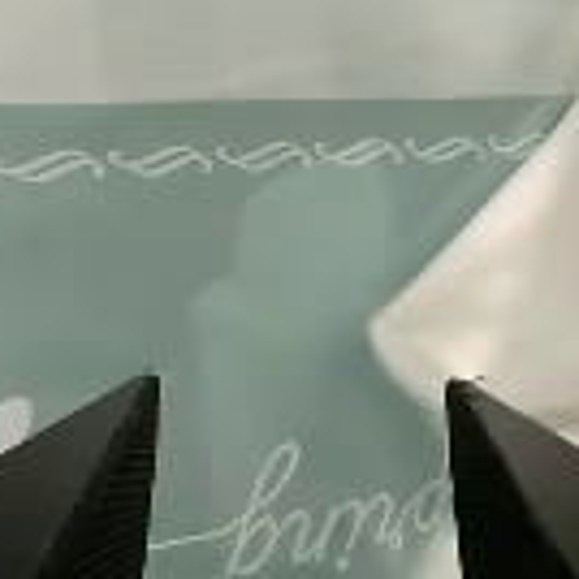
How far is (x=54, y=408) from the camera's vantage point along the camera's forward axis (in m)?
0.295

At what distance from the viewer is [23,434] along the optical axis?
0.291 metres

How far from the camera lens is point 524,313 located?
1.199 feet

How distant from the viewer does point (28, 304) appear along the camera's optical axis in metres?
0.295

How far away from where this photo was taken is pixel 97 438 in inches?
3.84

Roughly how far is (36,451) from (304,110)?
259mm

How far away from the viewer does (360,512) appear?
328 mm

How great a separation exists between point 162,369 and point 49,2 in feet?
0.378

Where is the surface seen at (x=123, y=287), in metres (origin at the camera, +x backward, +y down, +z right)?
(-0.307, -0.001, -0.049)

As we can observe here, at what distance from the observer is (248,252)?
12.79 inches

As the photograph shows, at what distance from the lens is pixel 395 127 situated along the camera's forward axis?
354 mm

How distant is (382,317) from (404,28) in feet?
0.340

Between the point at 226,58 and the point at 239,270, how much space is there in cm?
6.9

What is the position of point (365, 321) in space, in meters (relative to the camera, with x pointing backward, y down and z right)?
(-0.338, 0.011, 0.025)

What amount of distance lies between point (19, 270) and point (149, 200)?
0.044 metres

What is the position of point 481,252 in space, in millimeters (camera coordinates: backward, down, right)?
(-360, -13, 67)

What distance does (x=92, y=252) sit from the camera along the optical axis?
0.305 meters

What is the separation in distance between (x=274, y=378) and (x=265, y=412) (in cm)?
1.1
